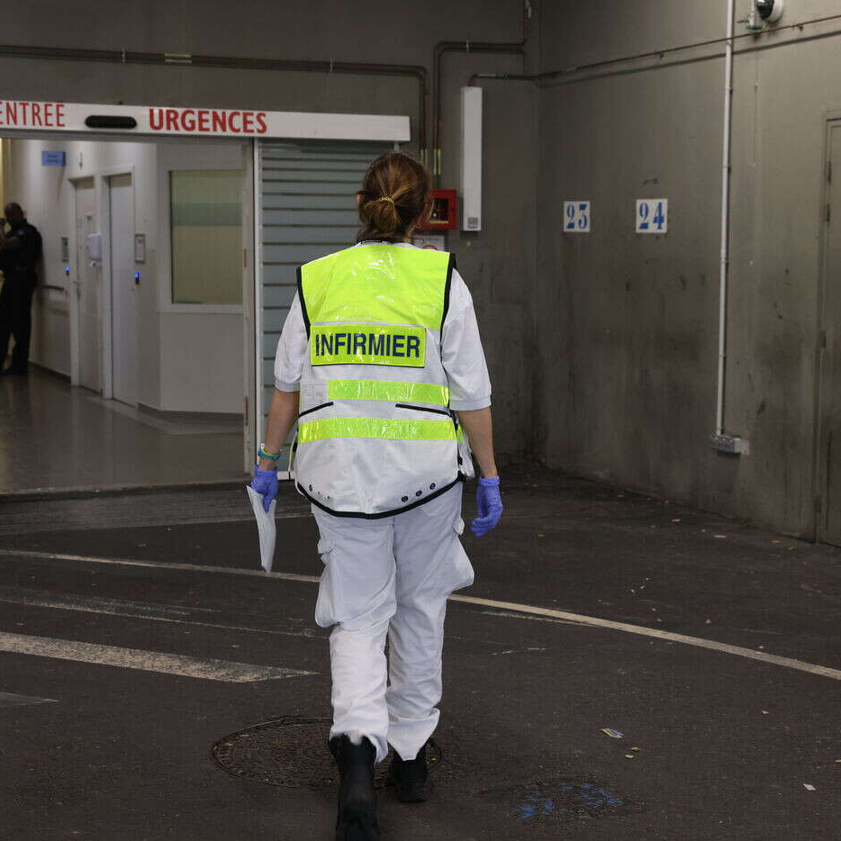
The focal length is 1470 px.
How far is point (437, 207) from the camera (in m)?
11.102
